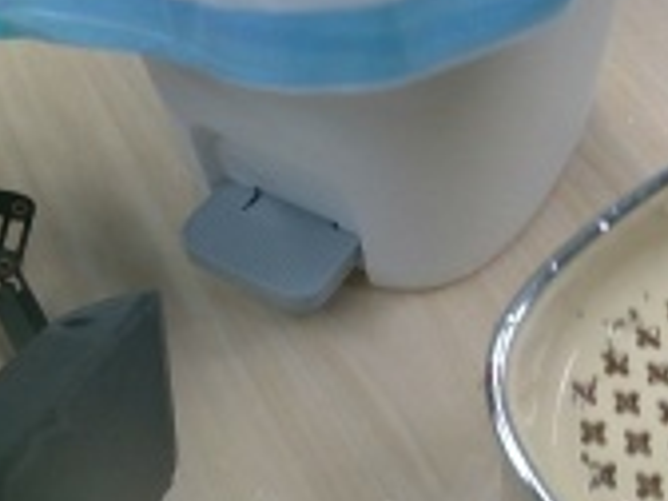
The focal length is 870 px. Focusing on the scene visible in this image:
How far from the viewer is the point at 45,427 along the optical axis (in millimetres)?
72

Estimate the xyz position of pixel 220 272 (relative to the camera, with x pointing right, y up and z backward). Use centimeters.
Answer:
(-4.4, -0.9, -34.8)

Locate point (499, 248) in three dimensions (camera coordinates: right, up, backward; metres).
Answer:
(0.070, 0.001, -0.359)

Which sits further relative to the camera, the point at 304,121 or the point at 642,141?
the point at 642,141

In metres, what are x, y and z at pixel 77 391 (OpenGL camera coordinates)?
(-0.022, -0.012, -0.078)

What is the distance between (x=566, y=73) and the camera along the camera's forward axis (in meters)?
0.320

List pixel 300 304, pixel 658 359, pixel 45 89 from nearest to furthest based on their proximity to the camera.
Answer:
pixel 658 359
pixel 300 304
pixel 45 89

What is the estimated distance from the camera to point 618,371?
0.221m

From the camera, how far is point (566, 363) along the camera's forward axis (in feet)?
0.726

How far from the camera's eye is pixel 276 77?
8.08 inches

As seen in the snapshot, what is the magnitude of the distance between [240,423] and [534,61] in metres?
0.172

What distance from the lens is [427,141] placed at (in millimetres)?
282

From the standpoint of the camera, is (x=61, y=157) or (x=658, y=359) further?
(x=61, y=157)

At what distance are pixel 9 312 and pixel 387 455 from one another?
151mm

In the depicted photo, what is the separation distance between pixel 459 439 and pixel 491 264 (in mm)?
82

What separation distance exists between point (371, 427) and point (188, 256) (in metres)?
0.101

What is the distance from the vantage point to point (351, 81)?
19.8 centimetres

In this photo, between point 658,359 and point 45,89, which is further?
point 45,89

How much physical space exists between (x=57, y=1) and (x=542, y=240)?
21.7 cm

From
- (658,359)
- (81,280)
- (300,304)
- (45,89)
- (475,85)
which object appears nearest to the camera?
(658,359)

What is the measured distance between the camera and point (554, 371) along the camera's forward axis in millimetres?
218

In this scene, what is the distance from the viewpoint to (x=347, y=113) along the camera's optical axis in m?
0.272
